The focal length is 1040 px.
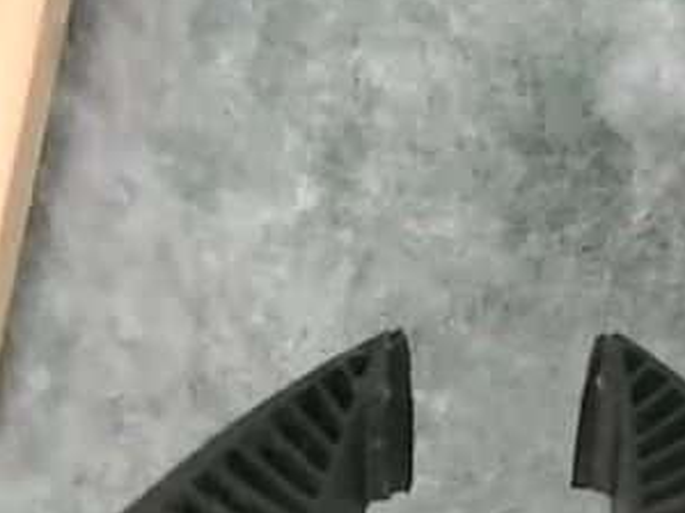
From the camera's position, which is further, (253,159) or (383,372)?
(253,159)

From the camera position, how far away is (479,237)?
153 millimetres

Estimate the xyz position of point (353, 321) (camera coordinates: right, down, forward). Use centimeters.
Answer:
(0.2, 1.0, 15.6)

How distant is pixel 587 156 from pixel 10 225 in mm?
83

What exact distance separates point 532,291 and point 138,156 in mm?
61

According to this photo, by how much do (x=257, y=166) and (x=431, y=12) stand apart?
3.4cm

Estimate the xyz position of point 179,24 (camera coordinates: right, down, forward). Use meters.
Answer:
(-0.023, -0.034, 0.152)

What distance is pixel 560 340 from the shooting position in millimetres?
154

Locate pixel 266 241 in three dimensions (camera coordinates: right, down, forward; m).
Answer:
(-0.011, -0.002, 0.156)

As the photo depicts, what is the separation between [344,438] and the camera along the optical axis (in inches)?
4.32

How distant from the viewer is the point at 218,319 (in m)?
0.158

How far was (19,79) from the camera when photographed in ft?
0.478

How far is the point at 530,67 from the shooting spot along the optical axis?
14.9 centimetres

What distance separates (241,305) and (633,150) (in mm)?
62

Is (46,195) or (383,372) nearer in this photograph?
(383,372)

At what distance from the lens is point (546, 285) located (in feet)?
0.501

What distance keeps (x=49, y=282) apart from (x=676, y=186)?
0.093 m

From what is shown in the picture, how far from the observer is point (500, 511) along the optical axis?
159 mm

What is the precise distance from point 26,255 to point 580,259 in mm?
82

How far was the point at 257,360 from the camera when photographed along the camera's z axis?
159mm
